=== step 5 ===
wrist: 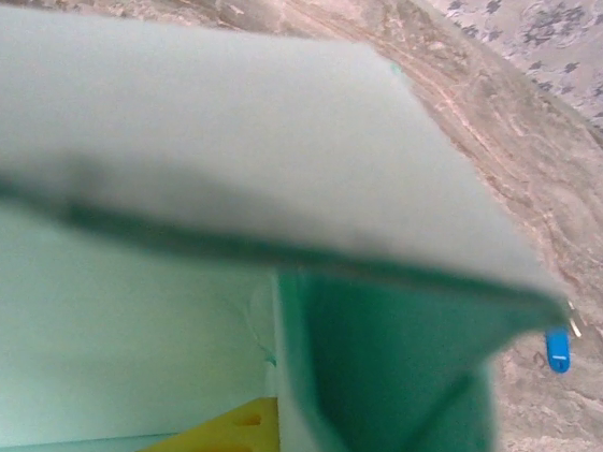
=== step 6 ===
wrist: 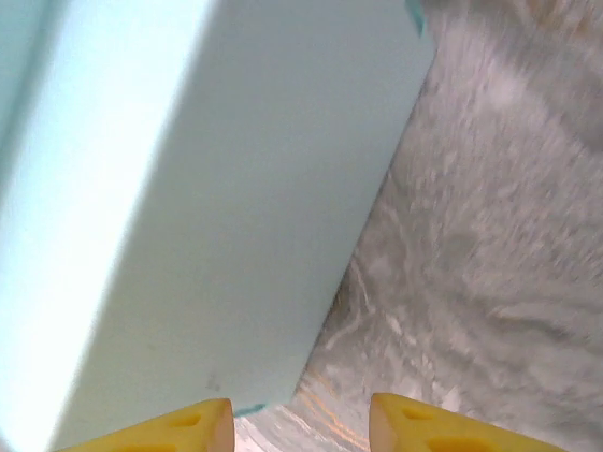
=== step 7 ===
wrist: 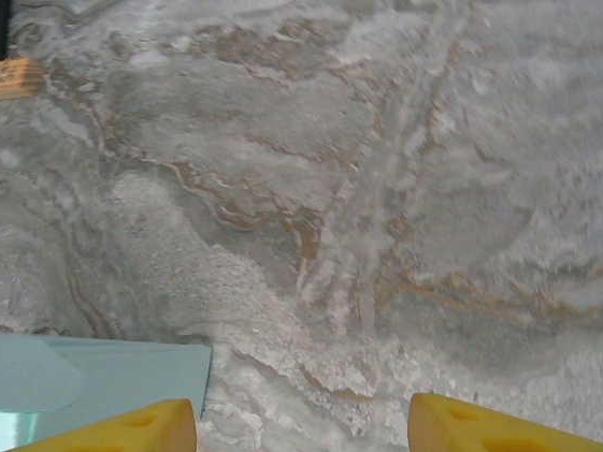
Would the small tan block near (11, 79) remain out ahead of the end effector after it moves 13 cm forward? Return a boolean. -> True
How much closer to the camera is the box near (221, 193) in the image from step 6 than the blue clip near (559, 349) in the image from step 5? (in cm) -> 22.8
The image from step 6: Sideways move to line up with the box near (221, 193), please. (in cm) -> left by 1.8
